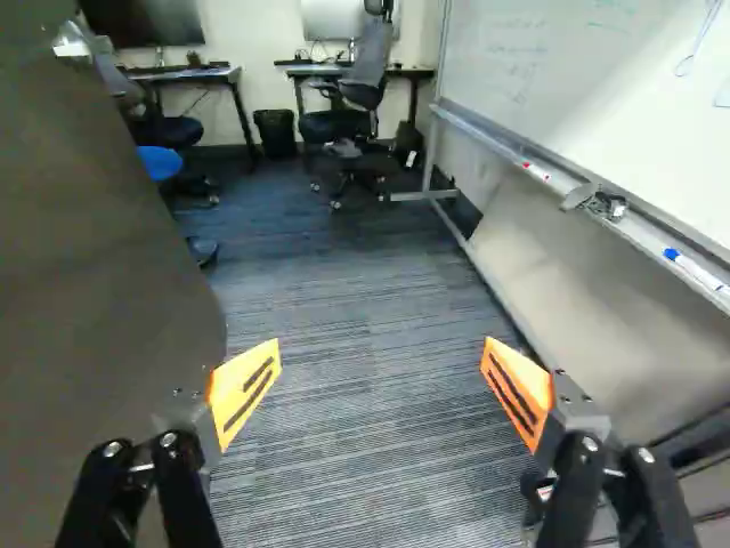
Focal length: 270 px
Estimate the distance from the camera to the bench located at (405, 74). Use centimeters.
Answer: 229 centimetres
Who is nearer to the camera, the chair located at (365, 80) or the whiteboard located at (593, 103)?
Answer: The whiteboard
Pixel (257, 171) is how far from the camera? Use centimeters.
Answer: 252 centimetres
please estimate depth for pixel (321, 64)
Use centimeters.
Answer: 233 centimetres
Is the camera more than 20 centimetres away from pixel (561, 427)? (yes/no)
Answer: No
Camera-wise, pixel (281, 183) or pixel (681, 127), which is closer?
Answer: Pixel (681, 127)
camera to pixel (66, 348) distance pls
Use centimeters.
Answer: 44 centimetres
